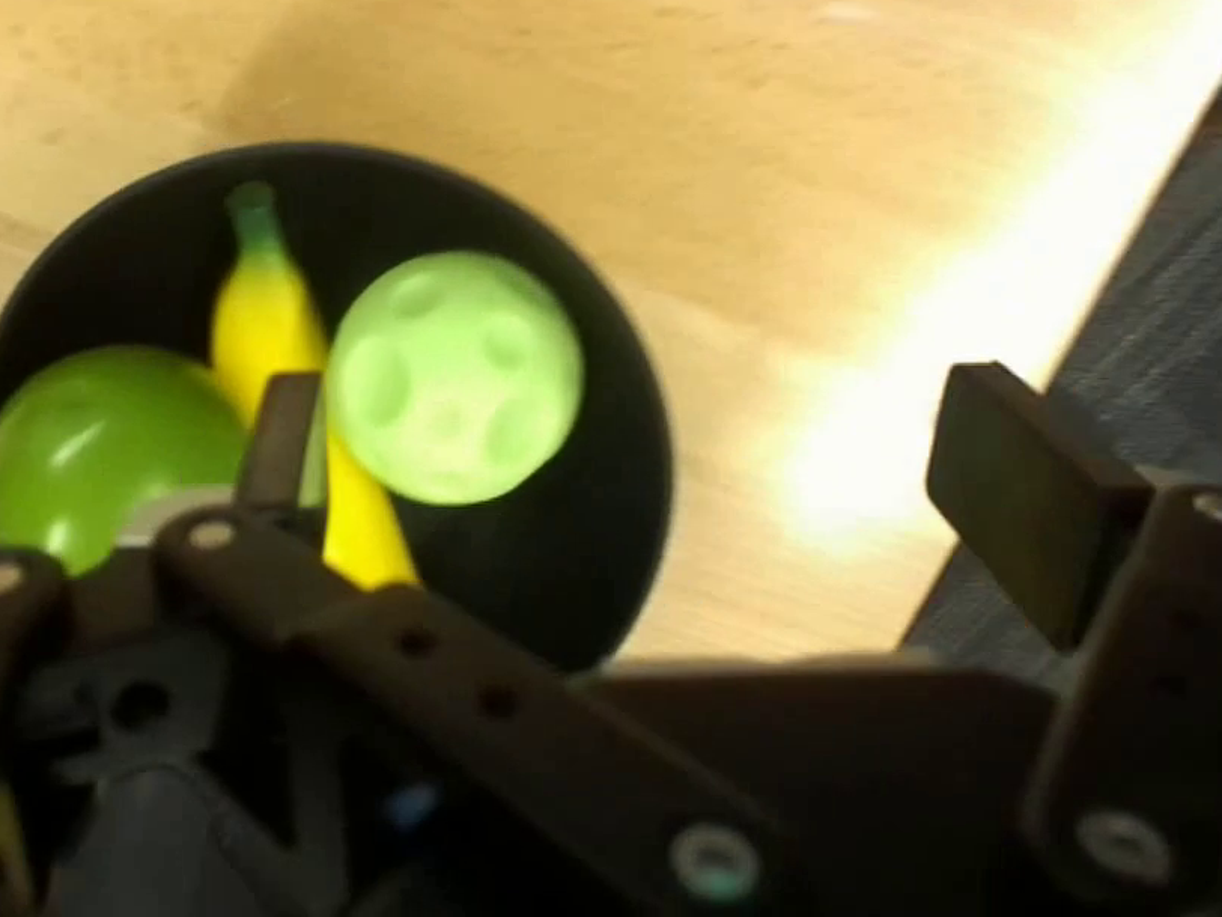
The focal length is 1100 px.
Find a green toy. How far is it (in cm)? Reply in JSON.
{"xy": [66, 470], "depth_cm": 23.8}
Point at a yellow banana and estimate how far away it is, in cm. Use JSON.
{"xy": [267, 335], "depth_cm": 28.7}
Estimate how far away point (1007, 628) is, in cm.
137.7
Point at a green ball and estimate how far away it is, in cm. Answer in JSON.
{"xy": [453, 354], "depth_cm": 25.7}
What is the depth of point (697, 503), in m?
0.342
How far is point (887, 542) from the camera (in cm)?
34.4
